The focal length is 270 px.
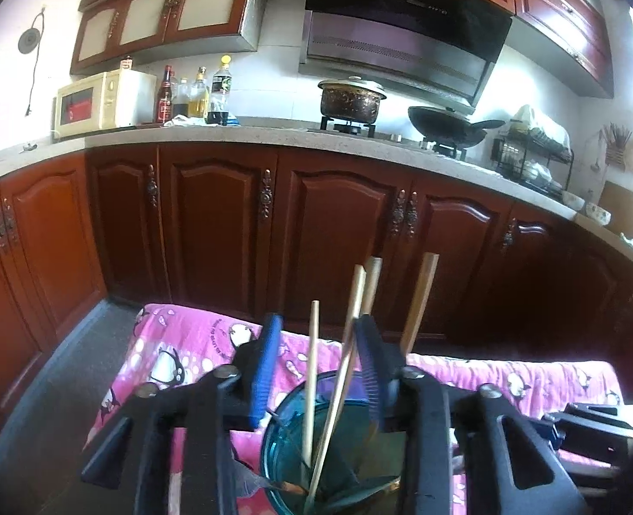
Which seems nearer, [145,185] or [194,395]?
[194,395]

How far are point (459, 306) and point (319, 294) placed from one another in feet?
1.781

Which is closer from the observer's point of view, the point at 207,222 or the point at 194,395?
the point at 194,395

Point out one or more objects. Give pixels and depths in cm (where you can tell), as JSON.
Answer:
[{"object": "round teal glass cup", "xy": [276, 435]}, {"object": "pink penguin-printed cloth", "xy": [181, 344], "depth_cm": 28.4}, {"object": "metal fork", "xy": [255, 481]}]

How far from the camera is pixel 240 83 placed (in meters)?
1.069

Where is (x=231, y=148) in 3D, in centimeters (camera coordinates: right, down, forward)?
(-24.4, -31.3, 69.8)

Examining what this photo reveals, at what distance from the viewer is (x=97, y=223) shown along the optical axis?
809mm

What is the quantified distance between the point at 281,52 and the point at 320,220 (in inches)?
35.52

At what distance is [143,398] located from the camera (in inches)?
2.48

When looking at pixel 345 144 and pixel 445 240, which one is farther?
pixel 445 240

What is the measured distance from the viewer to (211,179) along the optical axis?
29.20 inches

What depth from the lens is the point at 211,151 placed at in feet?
2.306

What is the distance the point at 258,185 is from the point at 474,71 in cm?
112.2

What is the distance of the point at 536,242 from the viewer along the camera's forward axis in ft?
2.562

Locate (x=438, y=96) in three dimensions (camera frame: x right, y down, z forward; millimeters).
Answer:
(587, -775, 1030)

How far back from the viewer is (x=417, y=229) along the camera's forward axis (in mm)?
791

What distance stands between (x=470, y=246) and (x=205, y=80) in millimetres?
1210

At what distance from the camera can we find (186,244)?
845 millimetres
